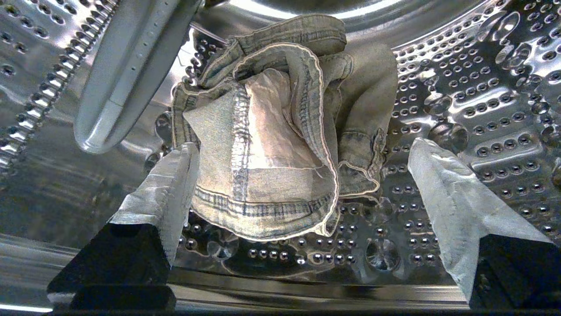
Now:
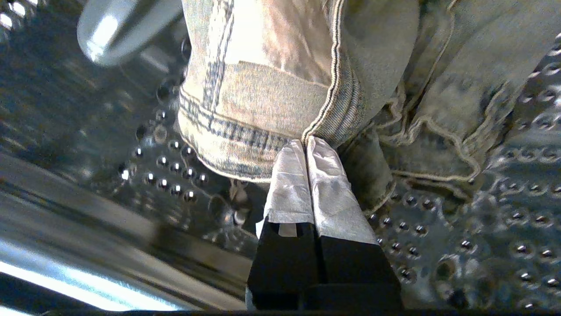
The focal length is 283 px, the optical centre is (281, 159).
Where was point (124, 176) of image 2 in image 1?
hidden
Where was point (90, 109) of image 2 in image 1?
[96, 193]
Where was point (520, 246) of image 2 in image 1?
[407, 225]
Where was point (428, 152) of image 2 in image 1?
[347, 178]
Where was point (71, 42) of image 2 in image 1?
[72, 143]
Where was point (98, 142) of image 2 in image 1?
[109, 218]
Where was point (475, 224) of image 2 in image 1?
[383, 217]
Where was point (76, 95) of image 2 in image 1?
[83, 185]
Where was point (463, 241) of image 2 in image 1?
[378, 229]
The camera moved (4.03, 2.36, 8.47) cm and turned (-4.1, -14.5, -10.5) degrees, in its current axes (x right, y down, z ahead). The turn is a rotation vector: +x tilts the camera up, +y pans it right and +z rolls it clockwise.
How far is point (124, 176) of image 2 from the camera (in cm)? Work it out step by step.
Same point in image 1: hidden, so can't triangulate
Estimated depth ≈ 20.5 cm
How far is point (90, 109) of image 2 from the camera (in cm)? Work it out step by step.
Same point in image 1: (96, 193)
Lens distortion: small
Corrected for the turn = (96, 193) rotated by (4.1, 14.5, 10.5) degrees = (184, 146)
Parallax in x = 184 − 90 = 94 px
Pixels from centre = 184 − 281 = -97 px
Depth = (focal length × move right − pixels from centre × move ahead) / parallax = (283 × 4.03 − (-97) × 8.47) / 94 = (1140.49 − (-821.59)) / 94 = 1962.08 / 94 = 20.9 cm
